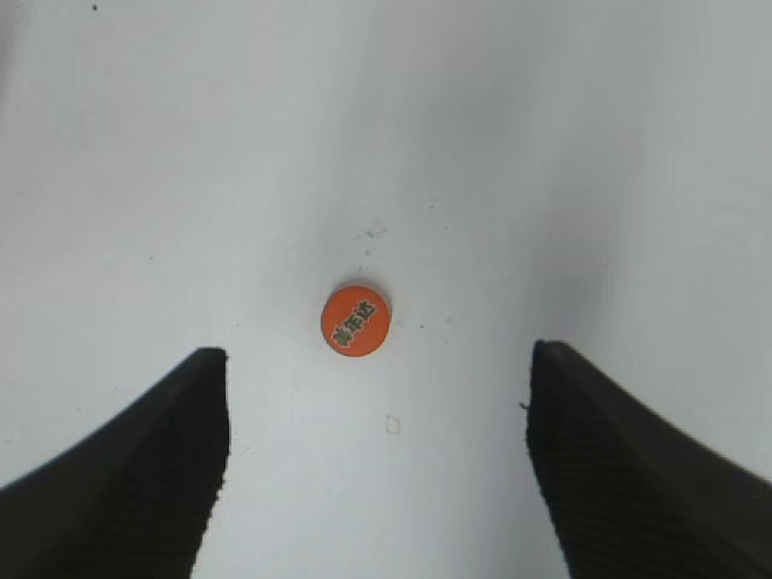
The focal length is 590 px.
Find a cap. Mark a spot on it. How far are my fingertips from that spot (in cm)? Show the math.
Where the fingertips would meet: pixel (383, 391), depth ≈ 12.1 cm
Cap: pixel (356, 316), depth ≈ 23.9 cm
Forward = object depth − fingertip depth = 23.9 − 12.1 = 11.8 cm
Right of the fingertips ≈ -1.2 cm
Down from the fingertips ≈ -0.6 cm
Distance = √(forward² + right² + down²) = √(11.8² + (-1.2)² + (-0.6)²) = 11.9 cm
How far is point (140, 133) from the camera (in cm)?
24.7
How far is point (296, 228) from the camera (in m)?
0.249
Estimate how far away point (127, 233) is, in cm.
24.9
